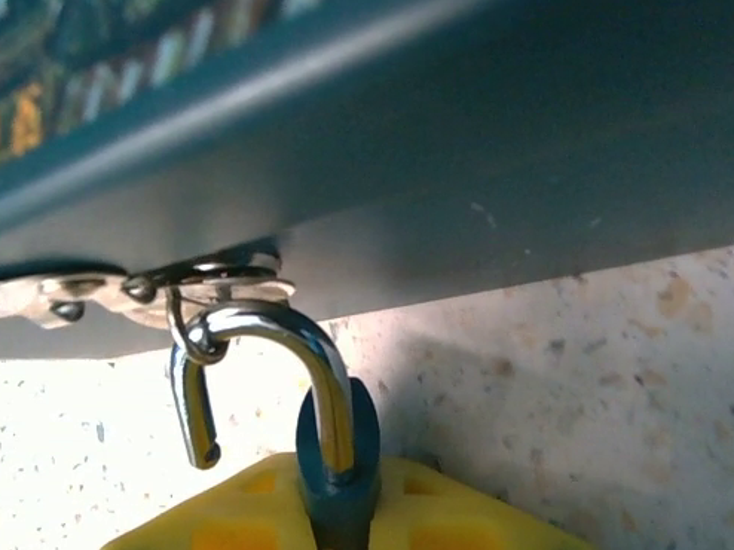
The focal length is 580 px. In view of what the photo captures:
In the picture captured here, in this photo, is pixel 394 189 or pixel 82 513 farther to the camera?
pixel 82 513

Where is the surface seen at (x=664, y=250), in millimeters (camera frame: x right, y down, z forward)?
(39, -3, 78)

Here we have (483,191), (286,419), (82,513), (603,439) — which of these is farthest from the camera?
(82,513)

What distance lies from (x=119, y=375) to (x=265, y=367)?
4.3 centimetres

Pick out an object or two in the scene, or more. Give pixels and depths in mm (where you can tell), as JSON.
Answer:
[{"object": "key ring", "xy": [205, 344]}, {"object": "silver key", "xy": [5, 301]}, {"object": "padlock", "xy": [339, 463], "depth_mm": 75}, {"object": "tin box", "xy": [482, 136], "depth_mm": 51}]

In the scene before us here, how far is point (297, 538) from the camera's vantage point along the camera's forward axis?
0.219ft

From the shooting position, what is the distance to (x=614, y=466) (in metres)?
0.082

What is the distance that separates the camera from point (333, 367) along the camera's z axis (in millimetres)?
74

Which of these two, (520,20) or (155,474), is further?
(155,474)

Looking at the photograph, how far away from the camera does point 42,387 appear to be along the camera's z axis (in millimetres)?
148

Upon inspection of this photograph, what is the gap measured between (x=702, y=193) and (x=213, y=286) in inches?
2.29

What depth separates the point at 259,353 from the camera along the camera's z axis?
11.5 centimetres

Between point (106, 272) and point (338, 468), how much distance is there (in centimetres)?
3.8

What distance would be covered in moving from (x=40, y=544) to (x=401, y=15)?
157 millimetres

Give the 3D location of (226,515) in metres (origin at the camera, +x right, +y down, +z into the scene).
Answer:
(-0.018, 0.030, 0.072)

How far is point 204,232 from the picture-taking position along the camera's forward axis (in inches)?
2.39

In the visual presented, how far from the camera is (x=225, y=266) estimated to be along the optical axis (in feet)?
0.232

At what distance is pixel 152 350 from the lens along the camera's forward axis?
0.416 feet
